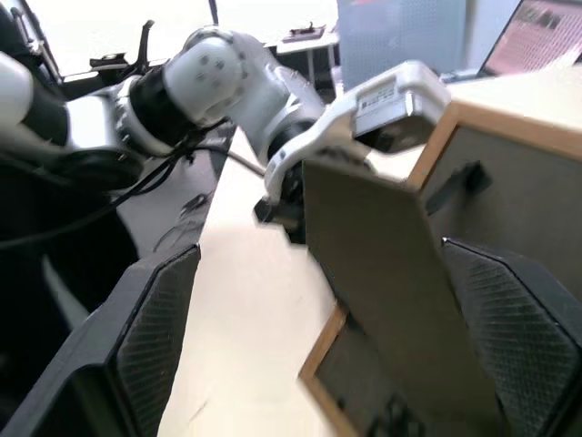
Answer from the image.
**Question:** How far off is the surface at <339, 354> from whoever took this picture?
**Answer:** The camera sees the surface at <339, 354> at a depth of 21.3 centimeters.

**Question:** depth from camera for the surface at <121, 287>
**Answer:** From where the picture was taken, the surface at <121, 287> is about 7.1 centimeters away.

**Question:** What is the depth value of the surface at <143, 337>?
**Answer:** The range from the camera to the surface at <143, 337> is 6.5 centimeters.

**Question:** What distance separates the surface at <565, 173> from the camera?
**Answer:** From the viewpoint of this photo, the surface at <565, 173> is 15.1 centimeters away.

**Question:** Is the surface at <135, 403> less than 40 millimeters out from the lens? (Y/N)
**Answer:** N

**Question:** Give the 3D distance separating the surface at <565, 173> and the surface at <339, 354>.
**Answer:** The real-world distance between the surface at <565, 173> and the surface at <339, 354> is approximately 14.6 centimeters.

